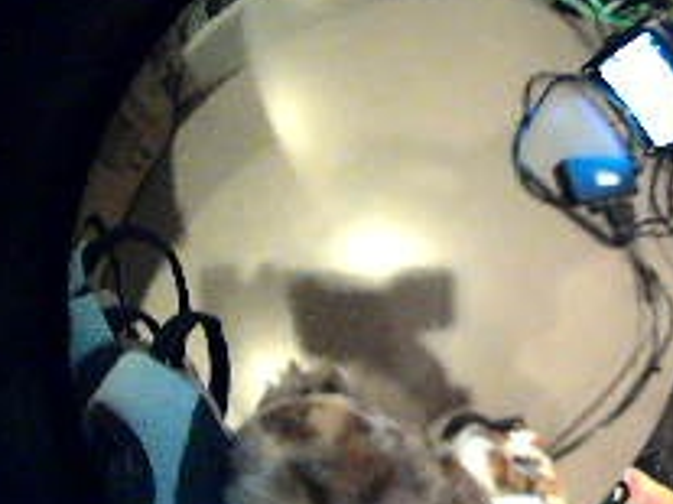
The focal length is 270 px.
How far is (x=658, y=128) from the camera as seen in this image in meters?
0.104

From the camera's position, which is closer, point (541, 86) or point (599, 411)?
point (599, 411)

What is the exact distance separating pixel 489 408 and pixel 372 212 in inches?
6.01

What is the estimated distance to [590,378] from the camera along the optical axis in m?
0.121

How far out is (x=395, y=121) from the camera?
17.7 cm

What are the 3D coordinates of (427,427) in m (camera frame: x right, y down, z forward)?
(0.048, 0.114, 0.143)

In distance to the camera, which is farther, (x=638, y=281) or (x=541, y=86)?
(x=541, y=86)

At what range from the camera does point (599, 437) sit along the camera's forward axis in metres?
0.108

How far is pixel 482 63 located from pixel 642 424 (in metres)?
0.409

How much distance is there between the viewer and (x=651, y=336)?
0.108 metres

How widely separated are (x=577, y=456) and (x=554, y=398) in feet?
0.259

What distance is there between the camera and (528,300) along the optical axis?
5.64 inches

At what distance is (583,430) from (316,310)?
0.237 m

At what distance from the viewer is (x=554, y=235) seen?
0.479ft

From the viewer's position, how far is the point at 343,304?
0.536 ft

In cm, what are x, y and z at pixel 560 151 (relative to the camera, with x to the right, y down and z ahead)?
(16.9, -9.6, 15.6)

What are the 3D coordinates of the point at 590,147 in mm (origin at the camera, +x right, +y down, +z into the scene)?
(206, -110, 151)

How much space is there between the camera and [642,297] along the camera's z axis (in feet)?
0.386

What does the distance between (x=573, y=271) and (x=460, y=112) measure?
154mm

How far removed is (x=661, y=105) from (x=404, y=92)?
0.246 meters
